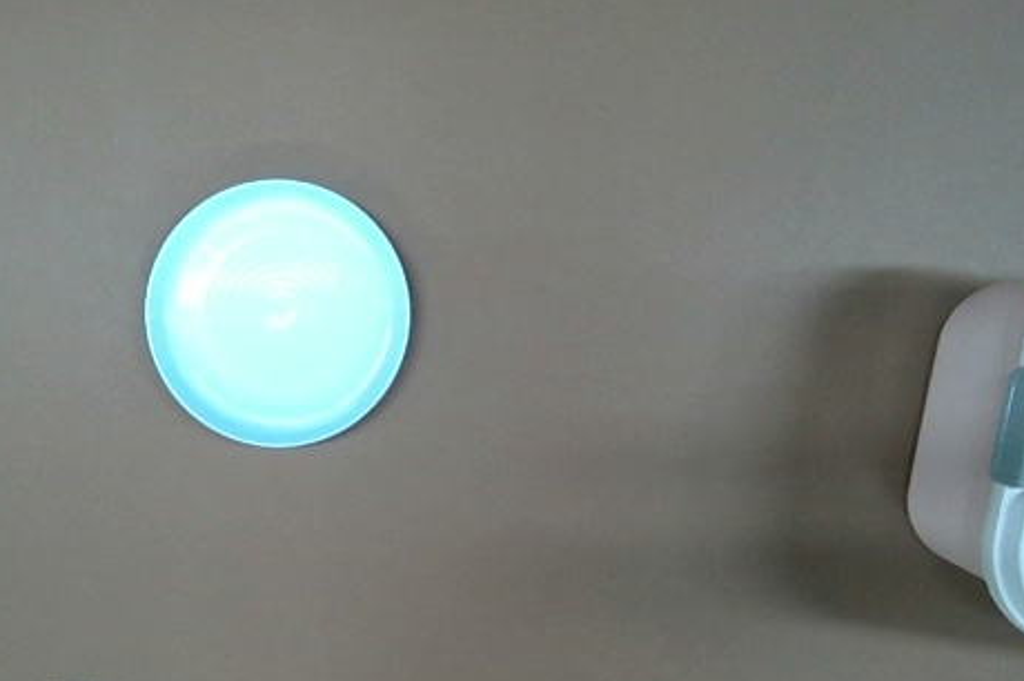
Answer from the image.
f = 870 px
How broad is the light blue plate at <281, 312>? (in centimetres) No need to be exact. 19 centimetres.
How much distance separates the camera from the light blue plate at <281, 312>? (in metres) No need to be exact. 0.61 metres.
